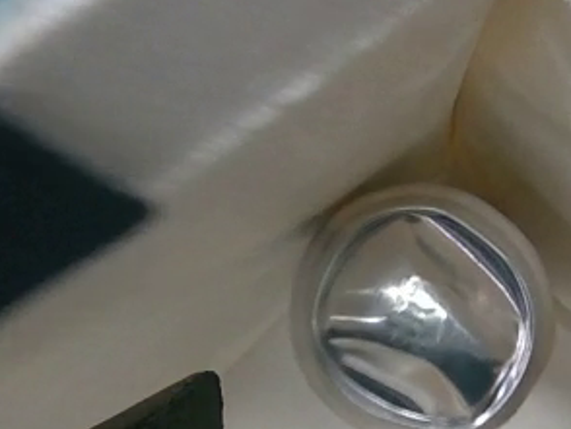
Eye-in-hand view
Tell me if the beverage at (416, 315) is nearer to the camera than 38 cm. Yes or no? Yes
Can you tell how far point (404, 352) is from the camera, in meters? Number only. 0.152
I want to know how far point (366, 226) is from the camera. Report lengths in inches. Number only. 6.2
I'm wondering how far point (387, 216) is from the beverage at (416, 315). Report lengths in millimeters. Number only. 21
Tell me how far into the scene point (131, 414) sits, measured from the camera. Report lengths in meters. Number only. 0.123
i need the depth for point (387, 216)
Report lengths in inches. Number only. 6.1
